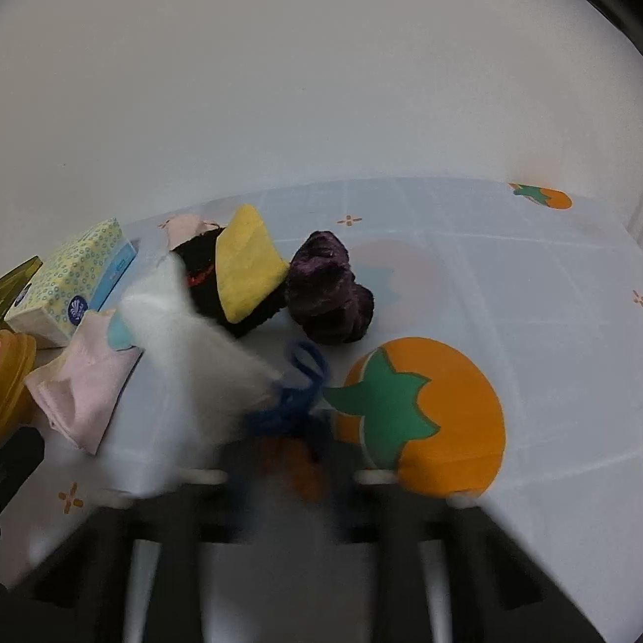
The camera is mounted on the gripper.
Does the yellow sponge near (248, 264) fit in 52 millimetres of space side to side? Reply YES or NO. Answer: YES
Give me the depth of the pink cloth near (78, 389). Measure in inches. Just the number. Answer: 6
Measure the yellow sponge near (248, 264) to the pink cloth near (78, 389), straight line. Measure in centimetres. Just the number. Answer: 13
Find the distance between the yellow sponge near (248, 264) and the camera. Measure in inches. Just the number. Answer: 6
